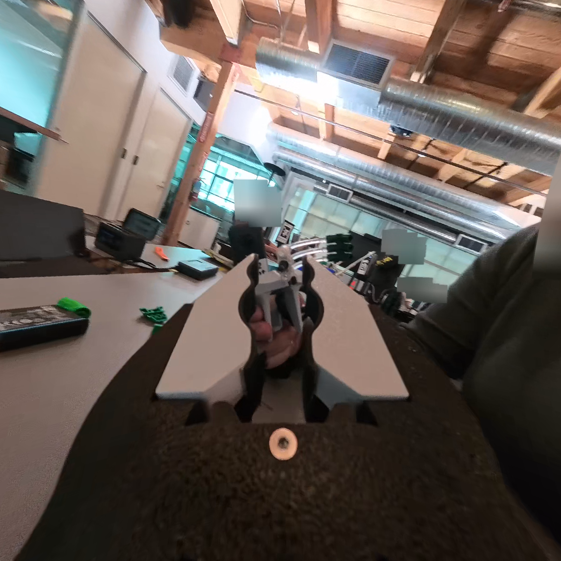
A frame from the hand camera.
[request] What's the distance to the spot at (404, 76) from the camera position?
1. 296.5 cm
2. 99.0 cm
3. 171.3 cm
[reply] 1.
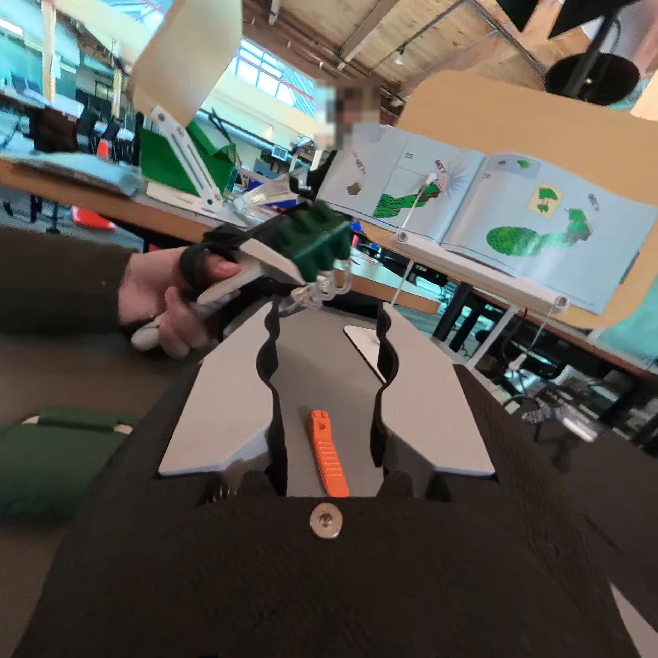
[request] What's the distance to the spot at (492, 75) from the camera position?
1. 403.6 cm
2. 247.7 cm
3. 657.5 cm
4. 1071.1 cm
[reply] 1.
